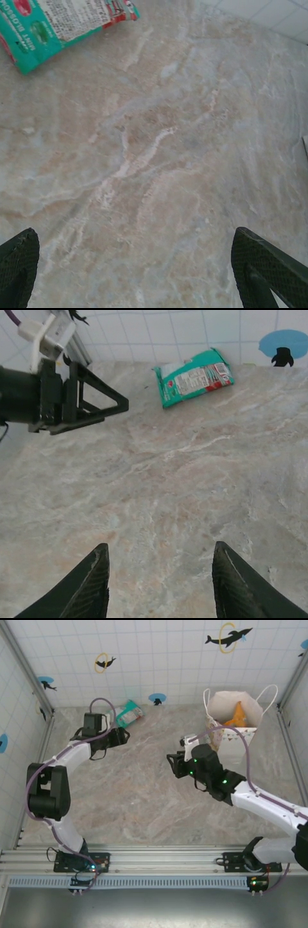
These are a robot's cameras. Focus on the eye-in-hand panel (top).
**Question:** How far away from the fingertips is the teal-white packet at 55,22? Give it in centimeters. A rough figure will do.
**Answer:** 19 cm

